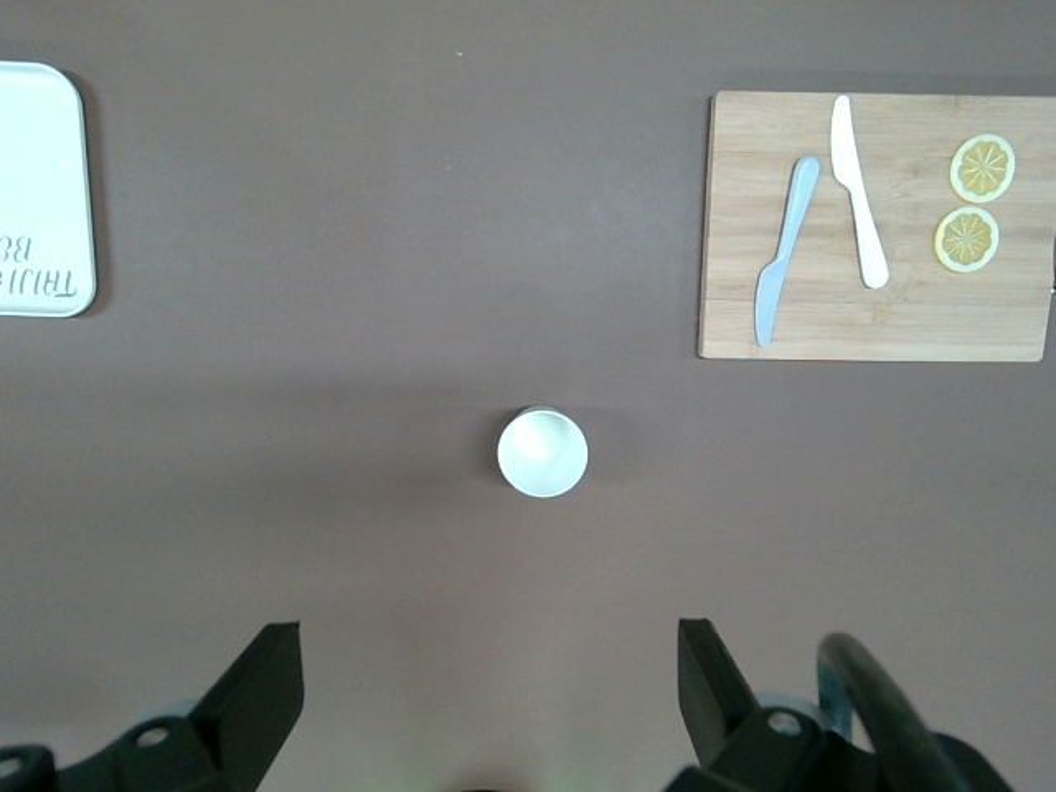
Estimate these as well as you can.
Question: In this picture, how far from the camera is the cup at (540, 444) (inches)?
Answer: 21.3 in.

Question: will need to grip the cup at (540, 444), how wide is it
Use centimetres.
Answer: Somewhere near 7.5 cm.

